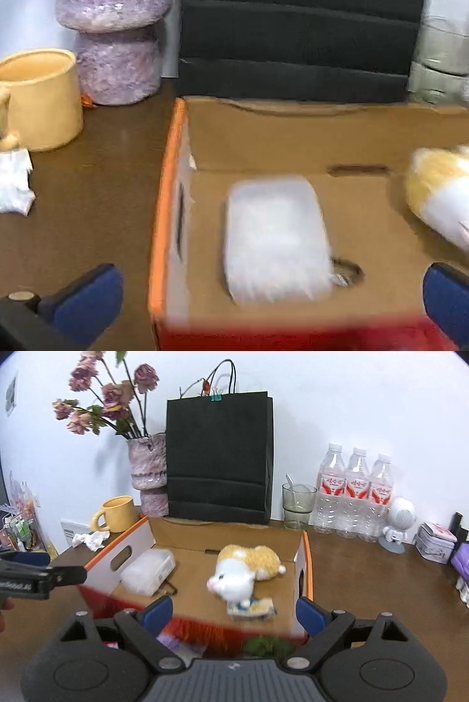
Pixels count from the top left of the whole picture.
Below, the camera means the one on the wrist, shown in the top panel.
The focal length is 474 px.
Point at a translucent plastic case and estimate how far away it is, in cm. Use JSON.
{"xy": [276, 240], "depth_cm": 28.5}
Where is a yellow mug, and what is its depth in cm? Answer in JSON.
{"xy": [36, 100], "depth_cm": 40.4}
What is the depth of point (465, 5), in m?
0.58
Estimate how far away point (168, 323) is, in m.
0.20
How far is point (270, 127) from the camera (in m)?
0.41
